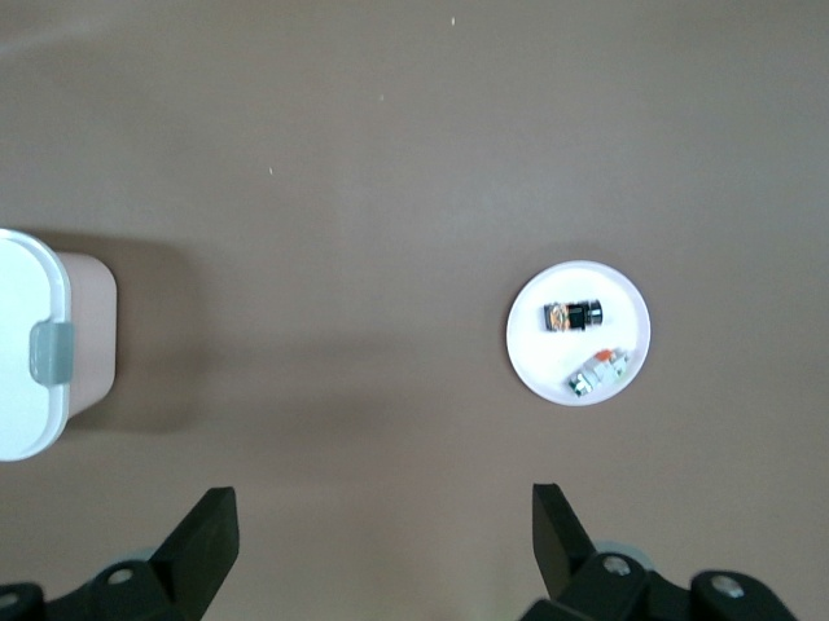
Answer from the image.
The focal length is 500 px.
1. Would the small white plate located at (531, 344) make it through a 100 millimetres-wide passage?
No.
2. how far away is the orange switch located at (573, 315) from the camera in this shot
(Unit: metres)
0.634 metres.
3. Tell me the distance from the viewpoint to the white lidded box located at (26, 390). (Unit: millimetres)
503 millimetres.
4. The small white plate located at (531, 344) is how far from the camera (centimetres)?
65.0 centimetres.
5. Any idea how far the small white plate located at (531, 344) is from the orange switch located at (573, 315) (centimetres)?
6.4 centimetres.
